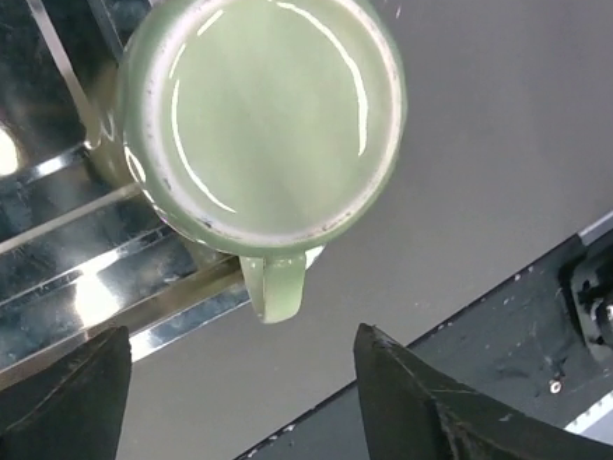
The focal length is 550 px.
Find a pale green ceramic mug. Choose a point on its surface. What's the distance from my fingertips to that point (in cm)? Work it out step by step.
Where the fingertips would meet: pixel (240, 341), depth ≈ 14.9 cm
Pale green ceramic mug: pixel (262, 98), depth ≈ 14.4 cm
Ahead = object depth - fingertip depth = 14.4 - 14.9 = -0.5 cm
Right of the fingertips ≈ 0.6 cm
Down from the fingertips ≈ -6.5 cm
Straight-line distance = sqrt(ahead^2 + right^2 + down^2) = sqrt((-0.5)^2 + 0.6^2 + (-6.5)^2) = 6.5 cm
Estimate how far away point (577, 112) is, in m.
0.298
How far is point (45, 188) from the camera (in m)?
0.217
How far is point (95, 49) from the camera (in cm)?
21.2
